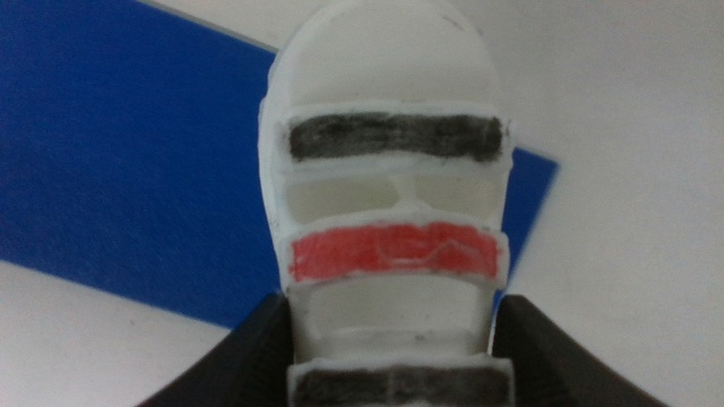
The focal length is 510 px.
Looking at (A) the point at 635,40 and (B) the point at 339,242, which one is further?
(A) the point at 635,40

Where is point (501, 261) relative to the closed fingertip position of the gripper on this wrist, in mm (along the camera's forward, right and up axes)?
(70, 47, 12)

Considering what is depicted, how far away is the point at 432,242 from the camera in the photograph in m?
0.090

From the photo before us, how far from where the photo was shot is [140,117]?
17.8cm

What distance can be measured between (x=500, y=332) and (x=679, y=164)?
137mm

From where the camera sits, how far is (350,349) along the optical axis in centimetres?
8.9

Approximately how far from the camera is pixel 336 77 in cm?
9.5

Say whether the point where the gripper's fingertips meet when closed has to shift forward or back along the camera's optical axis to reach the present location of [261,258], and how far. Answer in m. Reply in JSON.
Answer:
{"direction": "forward", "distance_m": 0.071}

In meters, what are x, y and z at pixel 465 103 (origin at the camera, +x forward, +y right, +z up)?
(0.094, 0.020, 0.019)

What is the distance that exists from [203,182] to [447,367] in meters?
0.127

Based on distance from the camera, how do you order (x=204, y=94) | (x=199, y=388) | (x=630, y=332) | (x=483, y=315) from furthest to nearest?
(x=630, y=332) → (x=204, y=94) → (x=483, y=315) → (x=199, y=388)

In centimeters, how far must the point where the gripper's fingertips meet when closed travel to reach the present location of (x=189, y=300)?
10.0

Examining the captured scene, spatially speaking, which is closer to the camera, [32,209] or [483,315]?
[483,315]

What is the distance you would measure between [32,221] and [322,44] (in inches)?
5.56

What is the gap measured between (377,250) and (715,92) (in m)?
0.178

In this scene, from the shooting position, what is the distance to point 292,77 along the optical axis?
0.329 ft

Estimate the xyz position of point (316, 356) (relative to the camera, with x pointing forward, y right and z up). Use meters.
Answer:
(0.093, -0.007, -0.027)

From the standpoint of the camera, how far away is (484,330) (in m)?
0.102

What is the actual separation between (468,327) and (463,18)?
0.401 feet

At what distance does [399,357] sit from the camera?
8.4 centimetres

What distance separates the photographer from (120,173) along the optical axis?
181 millimetres

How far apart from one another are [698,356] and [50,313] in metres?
0.258

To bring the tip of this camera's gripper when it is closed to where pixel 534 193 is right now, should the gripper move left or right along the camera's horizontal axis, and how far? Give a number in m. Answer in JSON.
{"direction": "right", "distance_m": 0.061}

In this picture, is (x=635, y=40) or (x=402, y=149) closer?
(x=402, y=149)

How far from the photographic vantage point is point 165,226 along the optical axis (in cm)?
18.6

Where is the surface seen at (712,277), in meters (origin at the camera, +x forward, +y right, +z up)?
(0.209, 0.146, -0.029)

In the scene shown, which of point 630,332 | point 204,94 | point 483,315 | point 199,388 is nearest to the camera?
point 199,388
